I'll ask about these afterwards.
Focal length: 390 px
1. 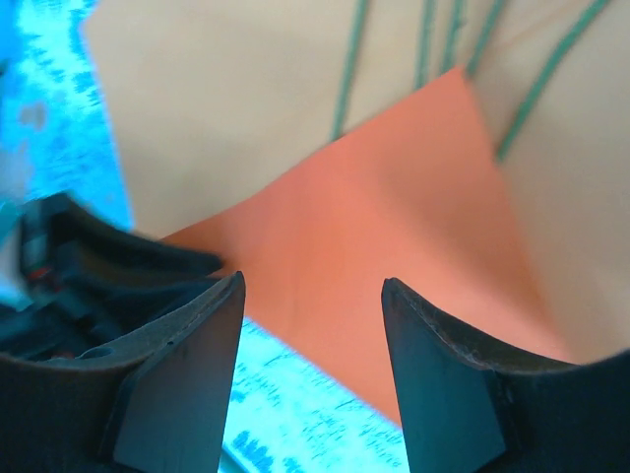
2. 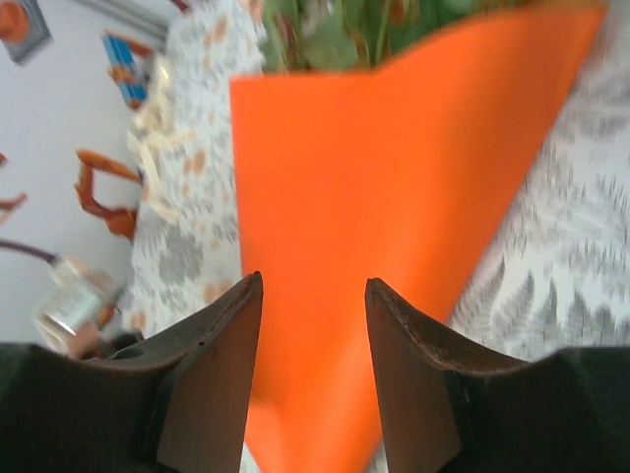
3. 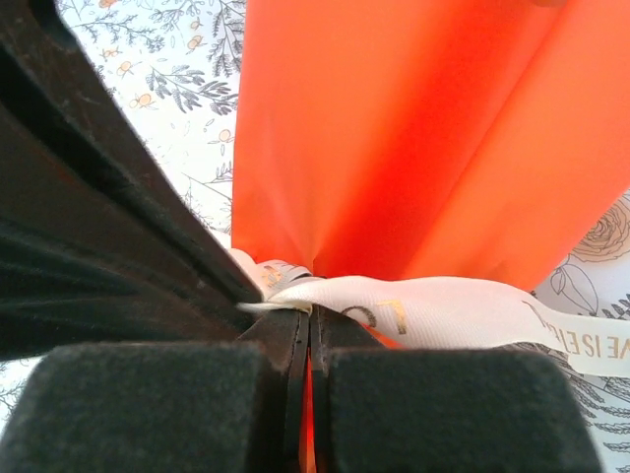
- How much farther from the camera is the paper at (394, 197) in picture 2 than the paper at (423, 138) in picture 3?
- 0.088 m
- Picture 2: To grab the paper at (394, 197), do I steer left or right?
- right
